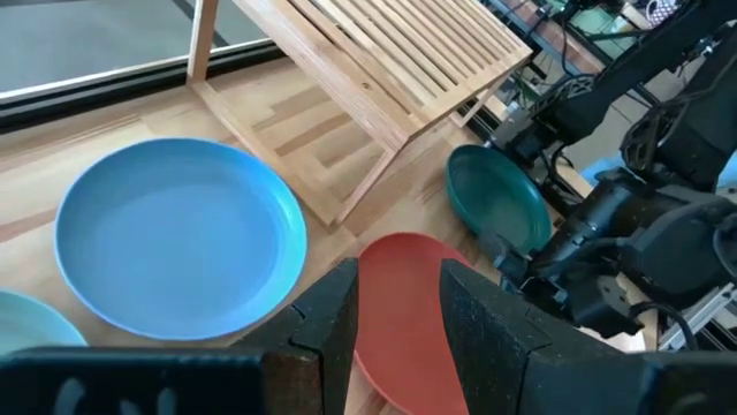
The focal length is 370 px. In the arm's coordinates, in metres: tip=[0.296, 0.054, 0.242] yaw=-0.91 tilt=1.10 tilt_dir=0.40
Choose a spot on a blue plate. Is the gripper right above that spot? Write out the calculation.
Blue plate: pixel (180, 241)
Where the gripper would land: below the picture
Gap right in the picture ≈ -0.084 m
Gap up in the picture ≈ 0.139 m
Picture right, in the arm's axes = (cos(yaw), sin(yaw)) = (cos(-0.91), sin(-0.91)) = (0.614, -0.790)
Picture up, in the arm's axes = (-sin(yaw), cos(yaw)) = (0.790, 0.614)
Move = gap right × picture right + gap up × picture up = -0.084 × (0.614, -0.790) + 0.139 × (0.790, 0.614) = (0.058, 0.152) m
New position = tip + move = (0.296, 0.054) + (0.058, 0.152) = (0.354, 0.206) m
Distance to move = √(0.058² + 0.152²) = 0.163 m
Lined up (within 0.02 m)? 0.163 ≥ 0.02, so no
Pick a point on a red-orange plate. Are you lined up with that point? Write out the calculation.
Red-orange plate: pixel (403, 351)
Where the gripper would land: below the picture
Gap right in the picture ≈ 0.151 m
Gap up in the picture ≈ 0.075 m
Picture right, in the arm's axes = (cos(yaw), sin(yaw)) = (cos(-0.91), sin(-0.91)) = (0.614, -0.790)
Picture up, in the arm's axes = (-sin(yaw), cos(yaw)) = (0.790, 0.614)
Move = gap right × picture right + gap up × picture up = 0.151 × (0.614, -0.790) + 0.075 × (0.790, 0.614) = (0.152, -0.073) m
New position = tip + move = (0.296, 0.054) + (0.152, -0.073) = (0.448, -0.019) m
Distance to move = √(0.152² + (-0.073)²) = 0.169 m
Lined up (within 0.02 m)? 0.169 ≥ 0.02, so no
